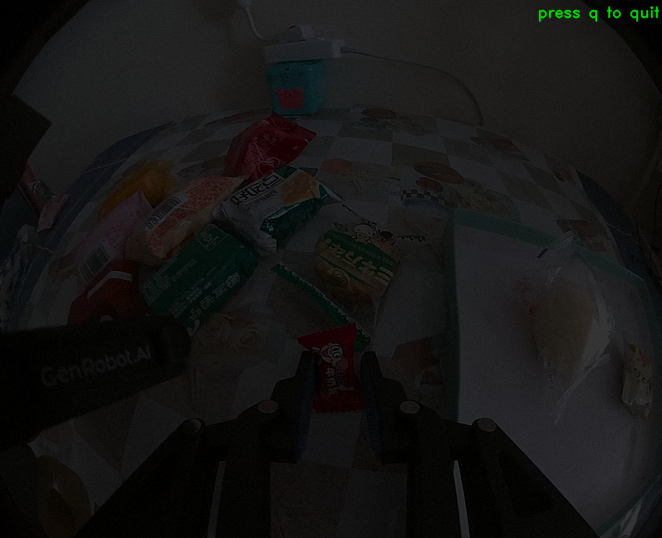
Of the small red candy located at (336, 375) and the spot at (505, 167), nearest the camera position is the small red candy located at (336, 375).
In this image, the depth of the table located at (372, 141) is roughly 0.26 meters.
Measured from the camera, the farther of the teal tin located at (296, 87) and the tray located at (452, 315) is the teal tin.
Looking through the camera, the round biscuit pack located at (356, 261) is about 0.14 meters away.
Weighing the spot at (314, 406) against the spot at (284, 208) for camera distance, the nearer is the spot at (314, 406).
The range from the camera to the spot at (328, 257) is 0.14 meters.
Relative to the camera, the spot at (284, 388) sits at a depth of 0.09 meters.
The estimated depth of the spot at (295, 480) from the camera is 0.10 meters.
